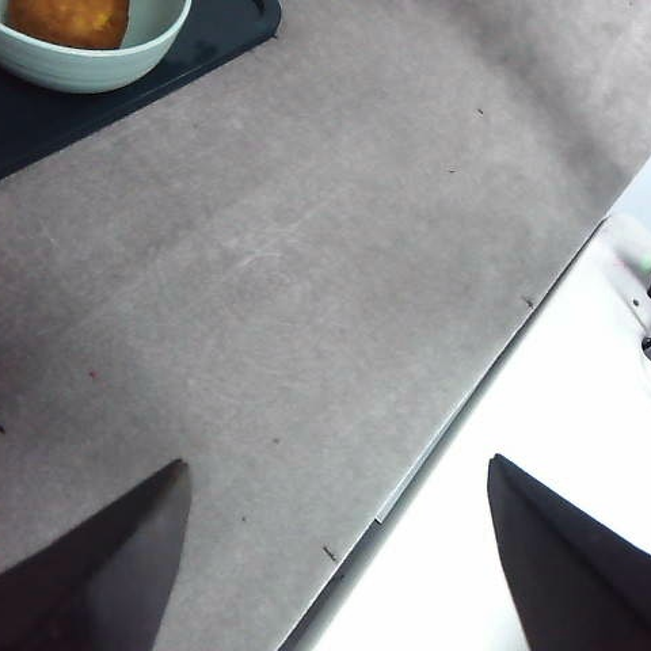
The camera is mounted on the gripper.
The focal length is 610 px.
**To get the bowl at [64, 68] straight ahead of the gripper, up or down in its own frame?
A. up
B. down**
A.

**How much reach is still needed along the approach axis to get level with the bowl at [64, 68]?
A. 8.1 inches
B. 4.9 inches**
A.

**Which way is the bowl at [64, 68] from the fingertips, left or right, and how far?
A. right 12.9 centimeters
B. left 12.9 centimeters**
B.

